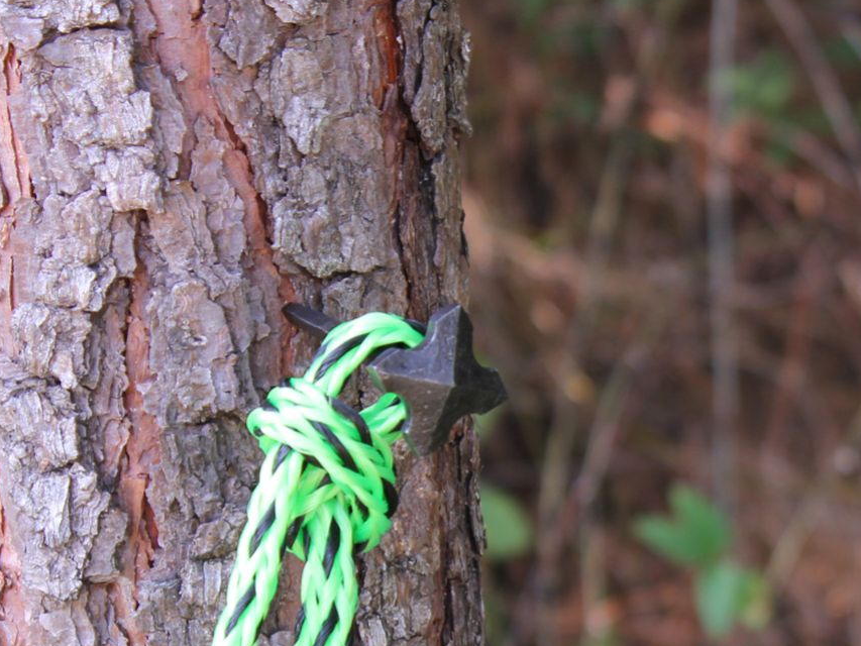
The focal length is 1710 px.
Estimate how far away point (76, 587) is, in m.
0.50
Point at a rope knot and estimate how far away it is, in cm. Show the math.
Position in the image: (331, 454)
Endpoints: (273, 390), (388, 528)
Apparent size = √((388 − 273)² + (528 − 390)²) = 180 px
Actual size ≈ 5.0 cm
Distance from the camera = focal length × actual size ÷ apparent size = 1710 × 5.0 ÷ 180 = 47.5 cm
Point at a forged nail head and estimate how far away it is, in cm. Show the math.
Position in the image: (438, 380)
Endpoints: (419, 453), (458, 304)
Apparent size = √((458 − 419)² + (453 − 304)²) = 154 px
Actual size ≈ 4.4 cm
Distance from the camera = focal length × actual size ÷ apparent size = 1710 × 4.4 ÷ 154 = 48.9 cm
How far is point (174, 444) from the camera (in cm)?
49.5
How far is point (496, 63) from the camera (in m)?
1.27
